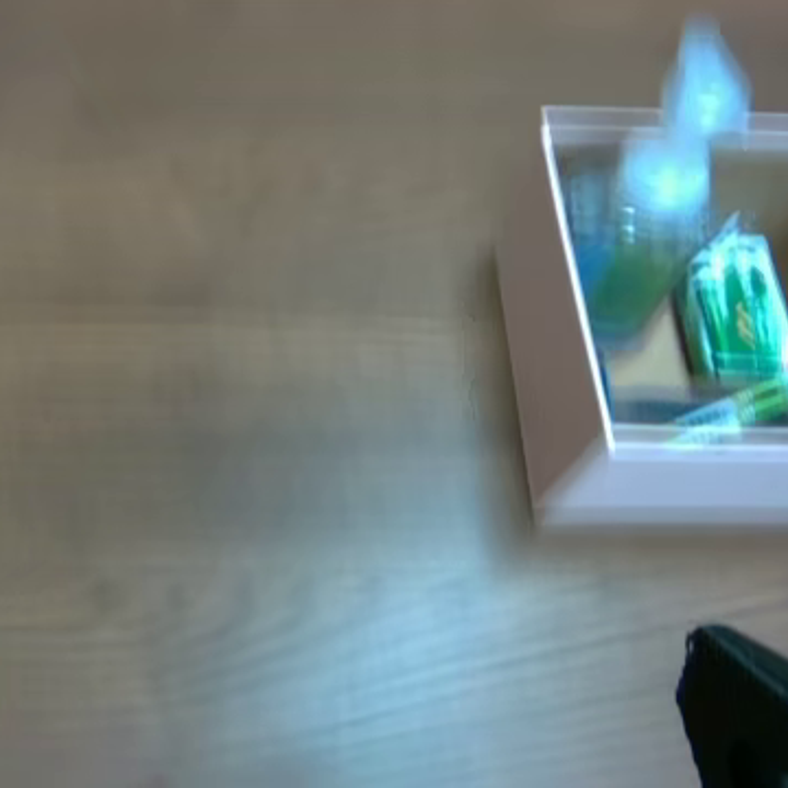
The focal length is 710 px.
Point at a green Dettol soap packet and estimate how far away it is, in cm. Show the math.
Location: (732, 307)
Edges: (680, 317), (779, 290)
Size in the image = √((779 - 680)² + (317 - 290)²) = 103 px
Physical size ≈ 6.1 cm
Distance from the camera = focal length × physical size / size in the image = 710 × 6.1 / 103 = 42.0 cm
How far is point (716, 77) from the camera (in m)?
0.294
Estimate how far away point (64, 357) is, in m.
0.409
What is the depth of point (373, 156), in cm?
49.7
